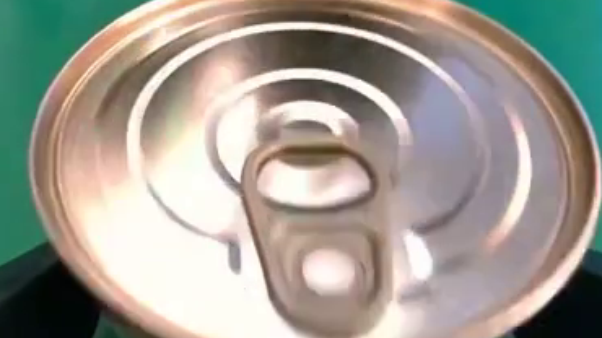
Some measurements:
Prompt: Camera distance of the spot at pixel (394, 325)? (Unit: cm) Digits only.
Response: 7.0

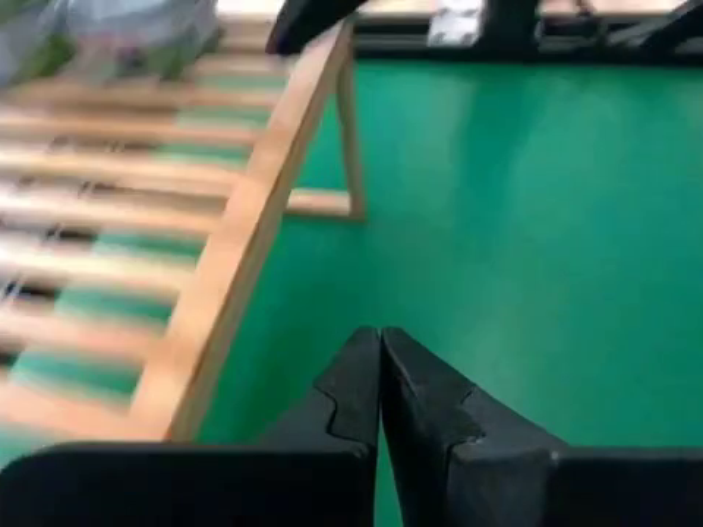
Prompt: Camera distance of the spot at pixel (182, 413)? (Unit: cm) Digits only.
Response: 14.6

